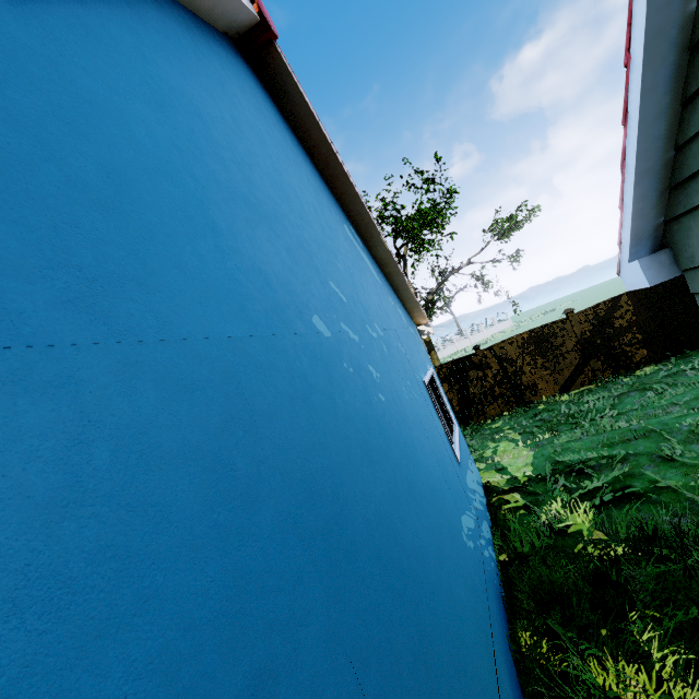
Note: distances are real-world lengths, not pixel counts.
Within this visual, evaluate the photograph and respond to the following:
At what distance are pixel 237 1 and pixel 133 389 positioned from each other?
3345mm

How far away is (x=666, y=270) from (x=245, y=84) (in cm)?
437

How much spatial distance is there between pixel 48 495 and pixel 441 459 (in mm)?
4239

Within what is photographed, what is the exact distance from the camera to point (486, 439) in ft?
34.0

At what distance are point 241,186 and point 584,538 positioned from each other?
6288mm

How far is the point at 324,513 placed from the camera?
4.82 feet

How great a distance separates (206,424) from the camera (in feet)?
3.51

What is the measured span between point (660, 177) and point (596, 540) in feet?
15.4

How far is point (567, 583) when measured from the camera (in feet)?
14.2

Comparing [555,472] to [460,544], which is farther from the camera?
[555,472]

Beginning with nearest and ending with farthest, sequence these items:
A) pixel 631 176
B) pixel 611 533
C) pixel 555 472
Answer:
pixel 631 176
pixel 611 533
pixel 555 472

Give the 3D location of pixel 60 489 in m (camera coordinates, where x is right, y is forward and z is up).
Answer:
(-0.55, 0.67, -0.27)

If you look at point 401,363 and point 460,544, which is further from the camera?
point 401,363

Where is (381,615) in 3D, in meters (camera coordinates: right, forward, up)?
(0.14, 1.56, -1.19)

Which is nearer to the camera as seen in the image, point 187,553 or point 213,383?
point 187,553

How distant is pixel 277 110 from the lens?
376cm

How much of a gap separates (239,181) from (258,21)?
230cm

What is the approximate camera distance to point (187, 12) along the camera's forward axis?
94.0 inches

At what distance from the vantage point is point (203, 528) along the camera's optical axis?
917 mm

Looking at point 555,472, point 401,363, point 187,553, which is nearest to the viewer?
point 187,553

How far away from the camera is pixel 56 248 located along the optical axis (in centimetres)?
85

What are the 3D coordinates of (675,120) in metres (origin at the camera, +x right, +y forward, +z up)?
(2.60, 2.79, 1.83)

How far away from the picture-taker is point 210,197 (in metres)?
1.65
